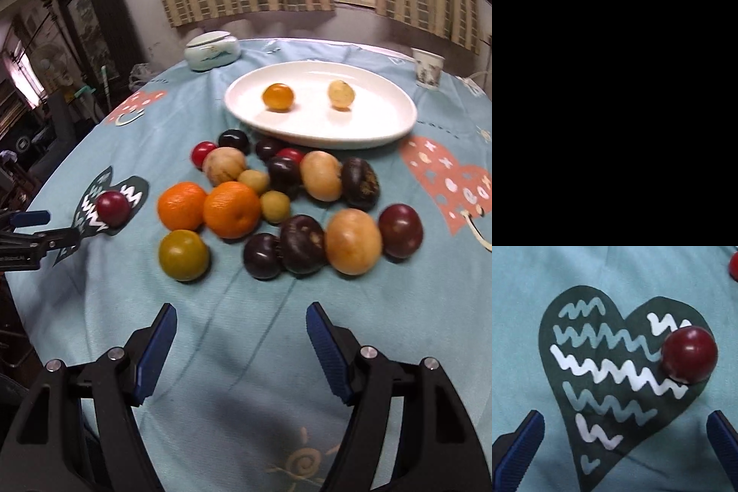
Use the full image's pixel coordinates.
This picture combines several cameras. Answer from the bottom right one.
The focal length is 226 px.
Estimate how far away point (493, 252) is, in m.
0.215
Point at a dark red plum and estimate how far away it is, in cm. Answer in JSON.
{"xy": [690, 354], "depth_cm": 13.4}
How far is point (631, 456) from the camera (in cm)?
13.8
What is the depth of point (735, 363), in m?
0.160
